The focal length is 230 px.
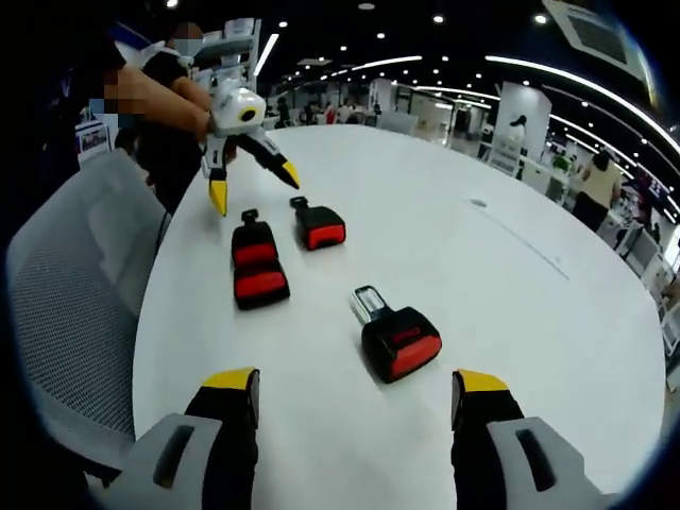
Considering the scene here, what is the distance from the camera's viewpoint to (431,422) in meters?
0.123

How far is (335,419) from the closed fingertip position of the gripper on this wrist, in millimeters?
45

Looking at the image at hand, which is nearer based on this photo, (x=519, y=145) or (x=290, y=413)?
(x=290, y=413)

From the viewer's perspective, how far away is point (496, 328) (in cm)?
18.4

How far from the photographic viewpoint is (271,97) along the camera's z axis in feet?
14.831

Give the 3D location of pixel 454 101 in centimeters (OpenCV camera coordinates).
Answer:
(275.9, -419.5, 420.1)

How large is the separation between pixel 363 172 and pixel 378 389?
49.3cm

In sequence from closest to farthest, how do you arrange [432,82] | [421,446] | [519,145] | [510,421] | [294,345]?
1. [510,421]
2. [421,446]
3. [294,345]
4. [519,145]
5. [432,82]

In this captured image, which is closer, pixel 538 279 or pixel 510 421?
pixel 510 421

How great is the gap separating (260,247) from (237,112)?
0.677 ft

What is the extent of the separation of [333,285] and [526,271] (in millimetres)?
279

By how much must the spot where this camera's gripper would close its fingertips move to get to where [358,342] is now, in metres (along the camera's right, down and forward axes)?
(0.006, 0.002, 0.052)

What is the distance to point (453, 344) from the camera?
174 millimetres

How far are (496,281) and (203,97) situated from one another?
1.680ft

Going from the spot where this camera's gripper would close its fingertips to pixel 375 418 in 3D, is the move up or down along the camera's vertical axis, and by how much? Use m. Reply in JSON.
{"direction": "down", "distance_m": 0.044}

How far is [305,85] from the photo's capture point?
4.666 meters

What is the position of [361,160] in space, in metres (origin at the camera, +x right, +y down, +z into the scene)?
(0.044, -0.306, 0.620)

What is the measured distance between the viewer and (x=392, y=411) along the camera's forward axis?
0.132 m

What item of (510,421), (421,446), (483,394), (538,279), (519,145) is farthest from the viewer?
(519,145)

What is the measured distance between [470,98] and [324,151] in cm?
591.7

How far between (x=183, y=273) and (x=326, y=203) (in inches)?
9.91

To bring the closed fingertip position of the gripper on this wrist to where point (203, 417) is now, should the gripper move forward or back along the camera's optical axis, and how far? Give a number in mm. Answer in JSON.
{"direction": "back", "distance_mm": 70}

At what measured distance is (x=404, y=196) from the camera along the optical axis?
41.8 cm

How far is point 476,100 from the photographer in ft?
12.506

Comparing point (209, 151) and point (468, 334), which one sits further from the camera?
point (209, 151)

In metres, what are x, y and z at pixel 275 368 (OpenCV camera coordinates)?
(-0.055, 0.080, 0.155)

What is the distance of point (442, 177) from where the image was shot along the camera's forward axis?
0.549 metres
